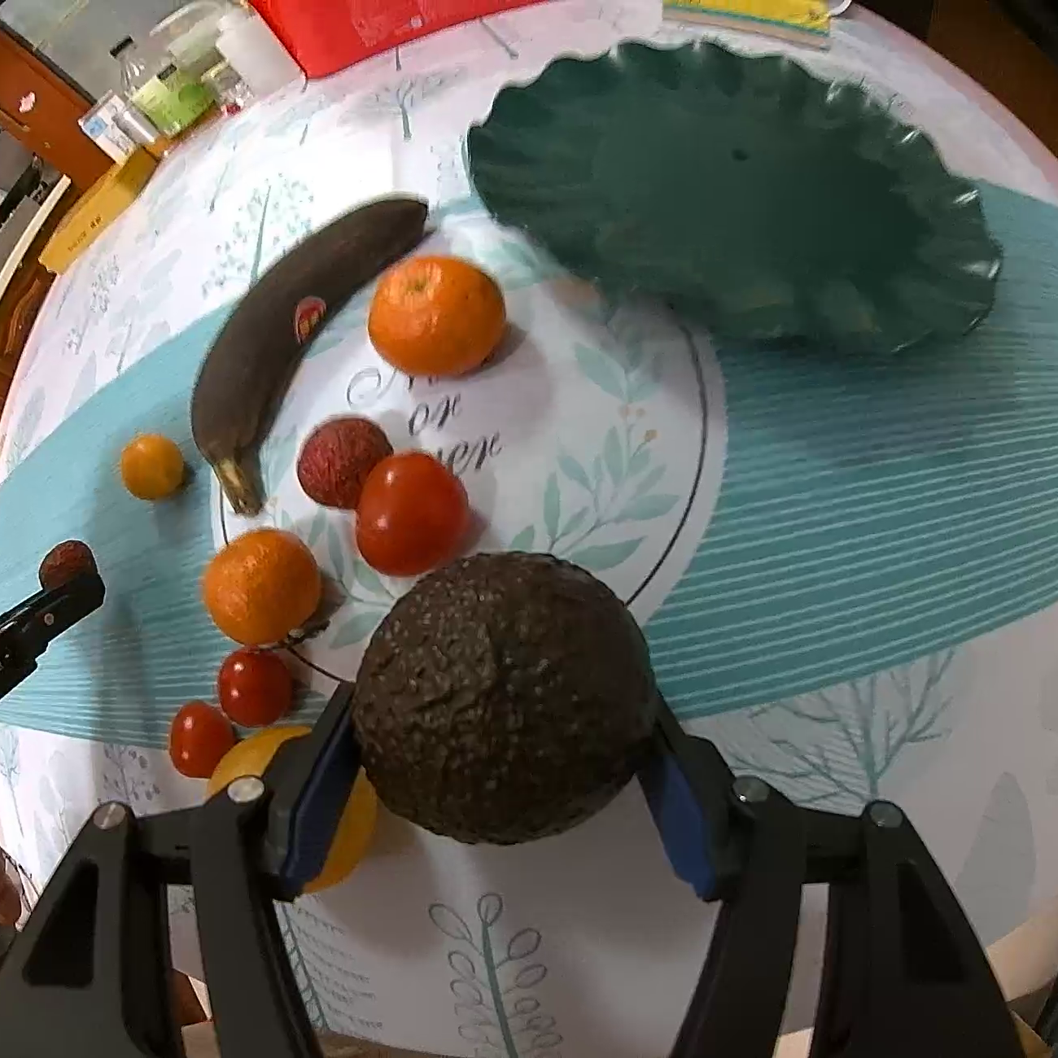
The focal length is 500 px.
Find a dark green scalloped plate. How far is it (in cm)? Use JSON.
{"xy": [758, 196], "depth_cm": 14.3}
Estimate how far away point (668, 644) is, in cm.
13.4
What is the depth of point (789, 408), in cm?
13.5
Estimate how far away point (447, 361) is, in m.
0.15
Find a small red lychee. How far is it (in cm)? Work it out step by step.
Location: (342, 449)
Edges: (312, 499), (367, 418)
Size in pixels = √((367 − 312)² + (499 − 418)²) = 98 px
True size ≈ 3.1 cm
Depth = focal length × true size ÷ size in pixels = 500 × 3.1 ÷ 98 = 15.8 cm
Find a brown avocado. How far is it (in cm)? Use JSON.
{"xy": [504, 692], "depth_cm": 7.7}
